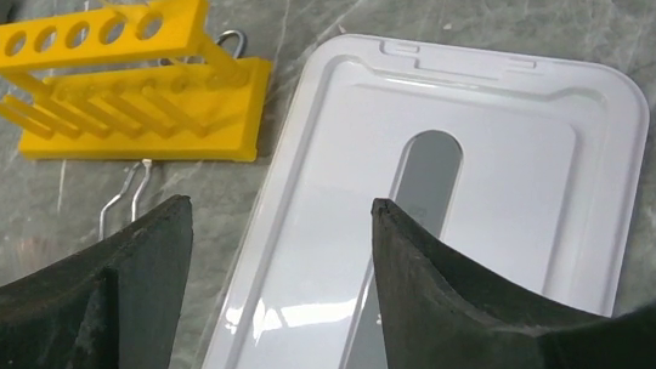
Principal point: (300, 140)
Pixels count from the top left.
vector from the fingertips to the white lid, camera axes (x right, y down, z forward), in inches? 5.8, -1.3, 6.2
